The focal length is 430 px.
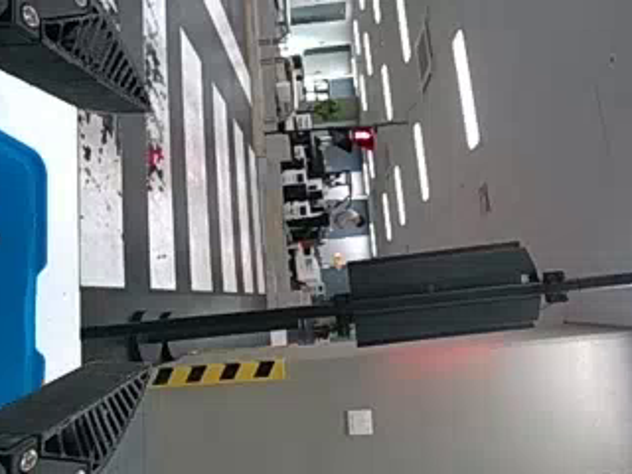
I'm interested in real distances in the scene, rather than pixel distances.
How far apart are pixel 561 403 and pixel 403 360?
0.81 meters

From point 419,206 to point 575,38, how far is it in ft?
16.00

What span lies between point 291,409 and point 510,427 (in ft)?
3.67

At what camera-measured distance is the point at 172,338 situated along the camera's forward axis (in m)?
2.41

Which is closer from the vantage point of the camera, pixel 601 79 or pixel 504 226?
pixel 601 79

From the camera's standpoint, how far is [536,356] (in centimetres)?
223.4

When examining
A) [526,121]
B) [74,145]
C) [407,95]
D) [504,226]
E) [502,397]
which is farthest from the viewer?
[407,95]

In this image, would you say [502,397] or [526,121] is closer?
[502,397]

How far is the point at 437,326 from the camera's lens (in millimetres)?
1676

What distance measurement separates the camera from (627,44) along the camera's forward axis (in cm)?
218.1

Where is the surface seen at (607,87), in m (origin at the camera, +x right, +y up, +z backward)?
(1.601, 0.821, -2.361)

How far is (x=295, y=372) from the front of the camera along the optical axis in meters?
2.29

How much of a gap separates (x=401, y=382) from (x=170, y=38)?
9.793 ft

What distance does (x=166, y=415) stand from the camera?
7.478 ft

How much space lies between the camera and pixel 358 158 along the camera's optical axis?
10104 mm

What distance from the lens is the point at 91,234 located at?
6.470 ft

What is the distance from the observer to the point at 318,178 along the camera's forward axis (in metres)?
9.98

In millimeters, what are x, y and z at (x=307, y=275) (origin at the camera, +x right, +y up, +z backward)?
(-199, -842, -9400)

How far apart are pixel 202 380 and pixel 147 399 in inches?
12.63

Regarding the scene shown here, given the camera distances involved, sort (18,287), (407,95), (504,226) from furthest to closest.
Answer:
(407,95) → (504,226) → (18,287)

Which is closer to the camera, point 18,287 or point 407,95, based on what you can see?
point 18,287

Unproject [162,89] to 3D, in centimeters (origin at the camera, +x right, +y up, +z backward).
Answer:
(-109.6, 105.4, -303.5)

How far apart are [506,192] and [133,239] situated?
10.170 ft
